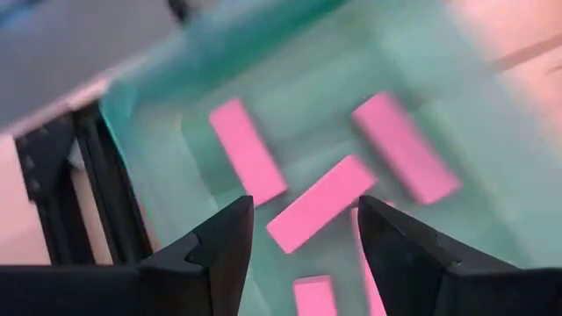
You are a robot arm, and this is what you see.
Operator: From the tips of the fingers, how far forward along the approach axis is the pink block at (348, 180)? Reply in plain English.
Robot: The fingertips would come level with the pink block at (348, 180) after a forward move of 7.5 cm.
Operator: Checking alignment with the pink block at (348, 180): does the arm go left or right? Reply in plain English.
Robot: The pink block at (348, 180) lies to the gripper's right.
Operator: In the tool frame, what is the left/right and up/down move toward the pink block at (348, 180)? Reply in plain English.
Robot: The in-plane displacement from the gripper axis to the pink block at (348, 180) amounts to 3.2 cm to the right and 2.0 cm down.
